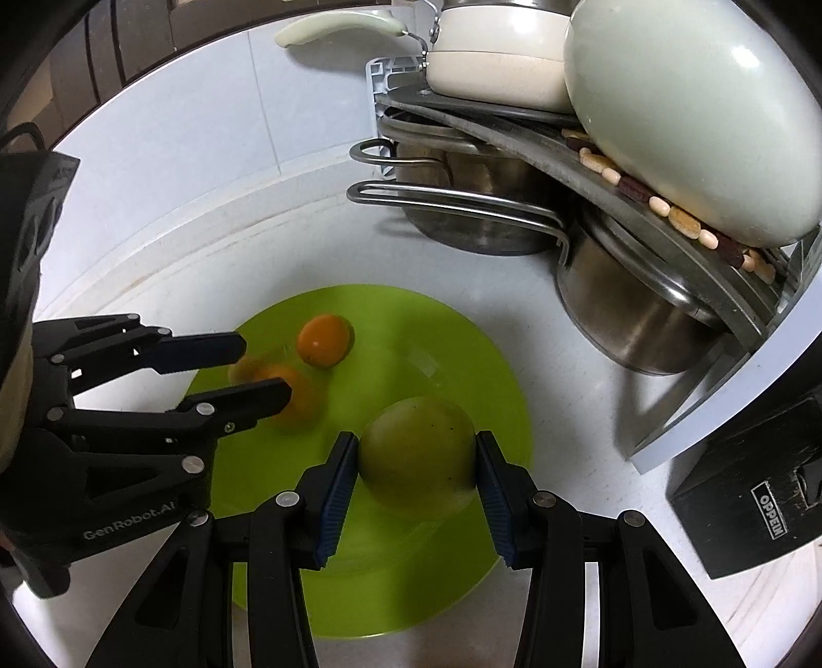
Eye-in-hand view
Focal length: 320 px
From the camera's viewpoint, the farther of the green fruit and the green plate is the green plate.
To fit around the green fruit, the fingers should spread 4.1 cm.
Going straight from the green plate at (392, 574) to the green fruit at (417, 448) covers 8.0 cm.
